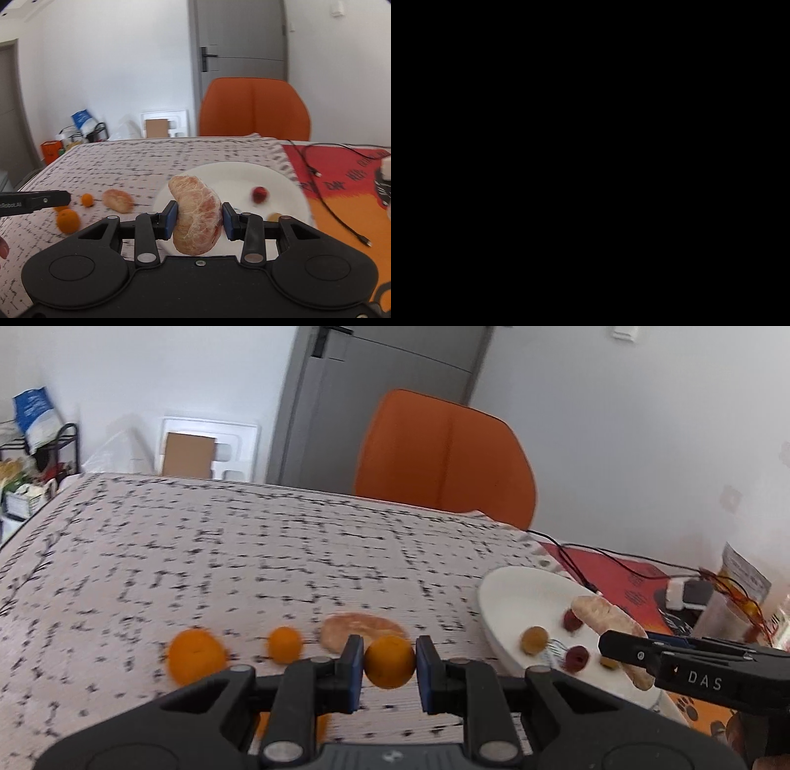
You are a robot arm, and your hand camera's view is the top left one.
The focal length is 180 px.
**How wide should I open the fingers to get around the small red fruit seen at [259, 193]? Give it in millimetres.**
Roughly 27 mm.

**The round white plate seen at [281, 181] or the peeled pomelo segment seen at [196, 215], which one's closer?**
The peeled pomelo segment, by the look of it.

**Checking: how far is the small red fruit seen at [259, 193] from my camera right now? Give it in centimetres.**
Close to 25.3 cm.

